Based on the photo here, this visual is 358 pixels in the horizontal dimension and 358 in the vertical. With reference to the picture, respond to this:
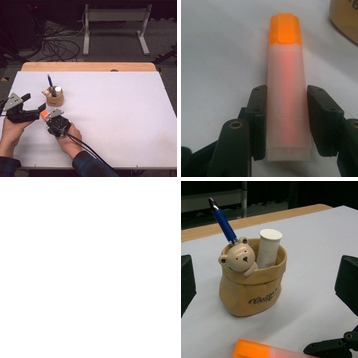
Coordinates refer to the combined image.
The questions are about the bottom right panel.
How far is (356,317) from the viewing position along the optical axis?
0.233 metres

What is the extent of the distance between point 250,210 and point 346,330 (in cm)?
233.3

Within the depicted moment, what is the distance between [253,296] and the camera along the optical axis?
0.185 m

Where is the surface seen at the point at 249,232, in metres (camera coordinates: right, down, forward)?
(-0.052, -0.093, 0.399)

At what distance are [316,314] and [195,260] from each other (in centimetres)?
22.7

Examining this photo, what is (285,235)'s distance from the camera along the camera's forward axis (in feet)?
1.326

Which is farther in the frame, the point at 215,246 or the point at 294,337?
the point at 215,246

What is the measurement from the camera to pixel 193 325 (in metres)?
0.192

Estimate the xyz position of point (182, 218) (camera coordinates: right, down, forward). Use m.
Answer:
(-1.056, -0.617, 1.852)

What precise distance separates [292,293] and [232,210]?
224.9cm

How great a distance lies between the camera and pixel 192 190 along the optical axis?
1.706 meters

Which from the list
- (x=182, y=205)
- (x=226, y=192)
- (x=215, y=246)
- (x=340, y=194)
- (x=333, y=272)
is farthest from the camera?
(x=226, y=192)

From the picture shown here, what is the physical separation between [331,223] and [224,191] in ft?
5.001

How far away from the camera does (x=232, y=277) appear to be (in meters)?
0.170

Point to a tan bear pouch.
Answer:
(253,295)

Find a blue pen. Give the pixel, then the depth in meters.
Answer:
(221, 219), 0.182 meters

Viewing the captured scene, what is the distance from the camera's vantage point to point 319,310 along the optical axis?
0.774ft

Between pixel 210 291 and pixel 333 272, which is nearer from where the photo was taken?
pixel 210 291

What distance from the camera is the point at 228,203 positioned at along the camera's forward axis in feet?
5.737

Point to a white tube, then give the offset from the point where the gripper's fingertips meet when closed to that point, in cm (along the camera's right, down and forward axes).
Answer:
[269,249], offset (0.0, -2.6, 7.7)
